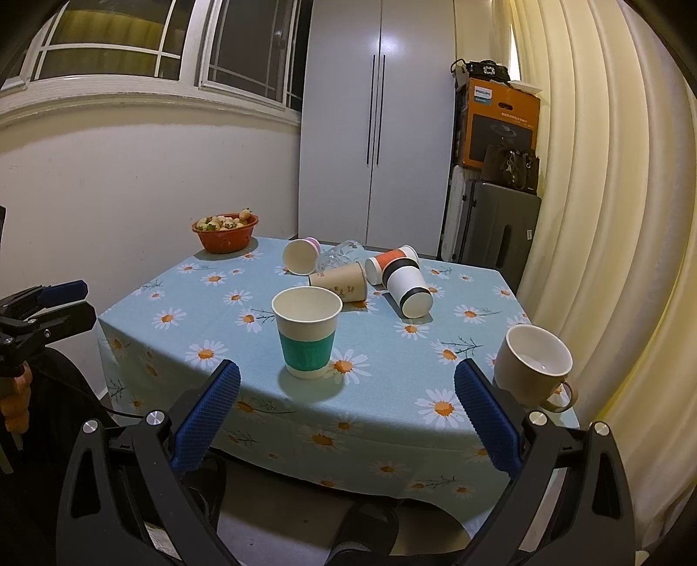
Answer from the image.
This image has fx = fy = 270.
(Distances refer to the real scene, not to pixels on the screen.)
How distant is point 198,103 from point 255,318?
Best guess: 0.913 m.
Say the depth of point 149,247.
0.718 m or so.
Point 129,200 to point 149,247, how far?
That's roughly 0.186 m.
